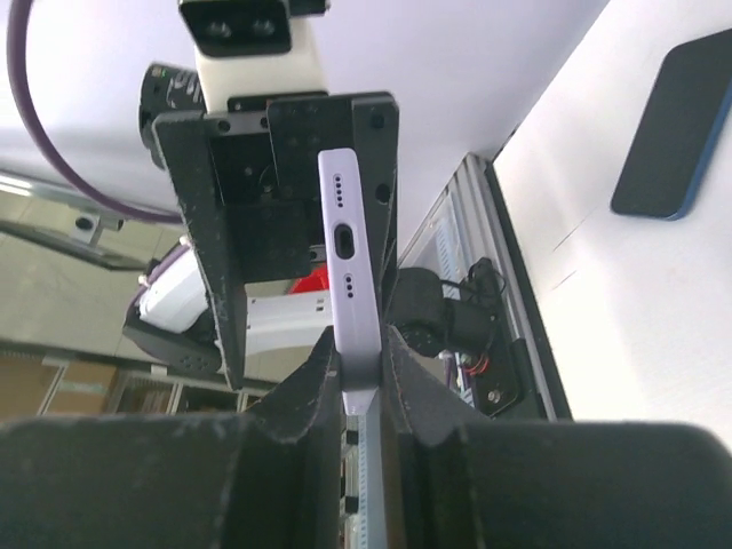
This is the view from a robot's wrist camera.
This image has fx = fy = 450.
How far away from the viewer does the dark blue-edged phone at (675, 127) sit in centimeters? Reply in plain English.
Approximately 35.1 cm.
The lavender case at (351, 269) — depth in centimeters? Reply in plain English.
The camera is 12.3 cm from the lavender case at (351, 269).
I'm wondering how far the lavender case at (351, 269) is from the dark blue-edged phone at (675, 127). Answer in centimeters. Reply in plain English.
Somewhere around 35.8 cm.
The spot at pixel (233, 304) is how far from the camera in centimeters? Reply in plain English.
19.2 cm from the camera.
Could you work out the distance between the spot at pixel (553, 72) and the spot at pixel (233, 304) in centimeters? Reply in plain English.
Around 54.9 cm, point to point.
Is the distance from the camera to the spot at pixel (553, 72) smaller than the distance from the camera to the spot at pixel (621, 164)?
no
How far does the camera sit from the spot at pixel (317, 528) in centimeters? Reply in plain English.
The spot at pixel (317, 528) sits about 6.8 cm away.
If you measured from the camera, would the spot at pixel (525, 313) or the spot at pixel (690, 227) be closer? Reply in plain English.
The closer one is the spot at pixel (690, 227).
